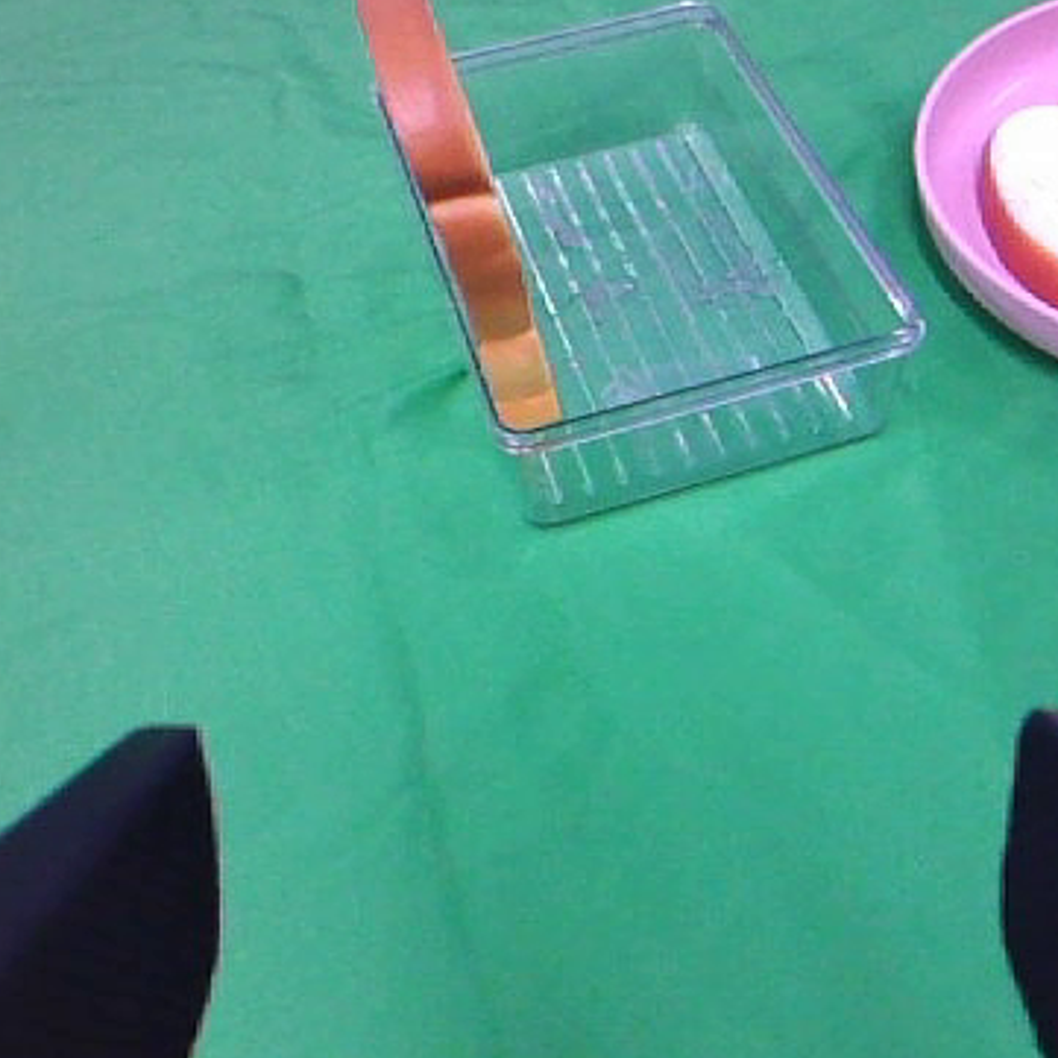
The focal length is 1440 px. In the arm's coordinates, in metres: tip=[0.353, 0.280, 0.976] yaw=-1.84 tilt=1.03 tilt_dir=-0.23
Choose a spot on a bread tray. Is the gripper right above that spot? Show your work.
Bread tray: at (684, 241)
Spot straight below the gripper: below the picture
Offset right in the picture ≈ 0.020 m
Offset up in the picture ≈ 0.334 m
Picture right, in the arm's axes = (cos(yaw), sin(yaw)) = (cos(-1.84), sin(-1.84)) = (-0.266, -0.964)
Picture up, in the arm's axes = (-sin(yaw), cos(yaw)) = (0.964, -0.266)
Move = offset right × picture right + offset up × picture up = 0.020 × (-0.266, -0.964) + 0.334 × (0.964, -0.266) = (0.317, -0.108) m
New position = tip + move = (0.353, 0.280) + (0.317, -0.108) = (0.670, 0.172) m
Distance to move = √(0.317² + (-0.108)²) = 0.335 m
Lined up (within 0.02 m)? 0.335 ≥ 0.02, so no
